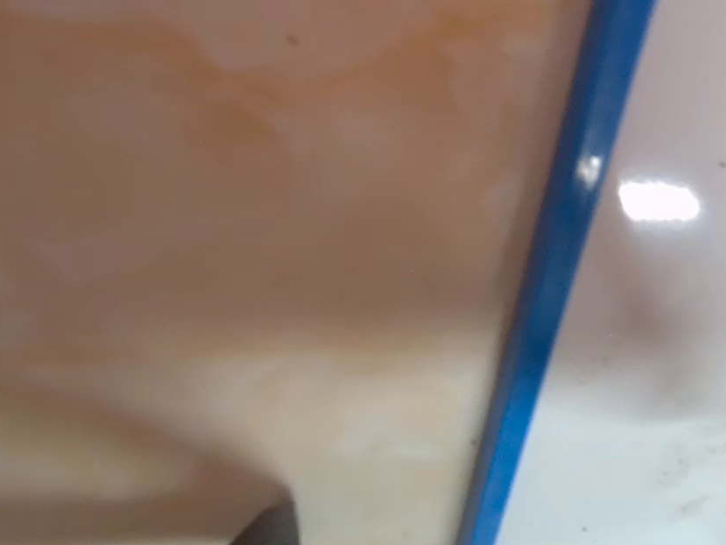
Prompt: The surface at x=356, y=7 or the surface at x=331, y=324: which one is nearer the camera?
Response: The surface at x=356, y=7.

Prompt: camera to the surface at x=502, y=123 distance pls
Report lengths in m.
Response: 0.07 m.

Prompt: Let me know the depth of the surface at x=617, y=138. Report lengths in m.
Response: 0.07 m.

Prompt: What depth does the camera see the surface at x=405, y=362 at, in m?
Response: 0.09 m.

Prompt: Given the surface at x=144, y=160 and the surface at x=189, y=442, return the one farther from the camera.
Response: The surface at x=189, y=442.

